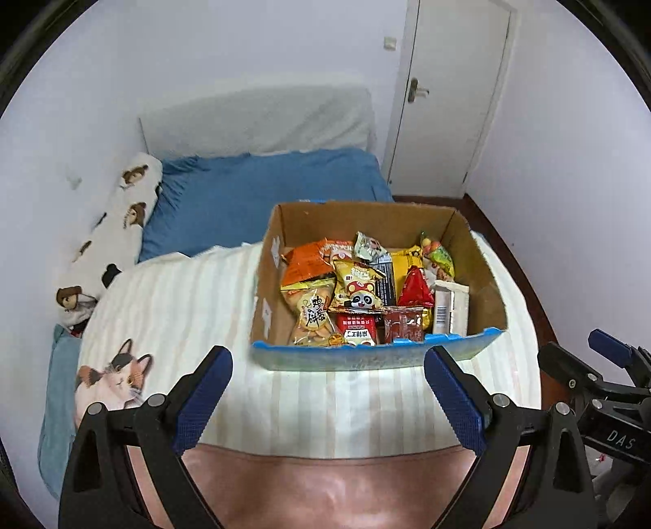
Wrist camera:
range the white packet at x=448, y=307 to the orange bag at x=303, y=263: 23 cm
nearest to cam (the point at x=221, y=149|the cardboard box at x=484, y=293): The cardboard box at x=484, y=293
the cardboard box at x=484, y=293 to the blue pillow at x=261, y=191 dist: 111 cm
estimated 3D distance, the red bag at x=415, y=287 to the point at x=429, y=215: 16 cm
the white packet at x=448, y=307 z-depth: 34 cm
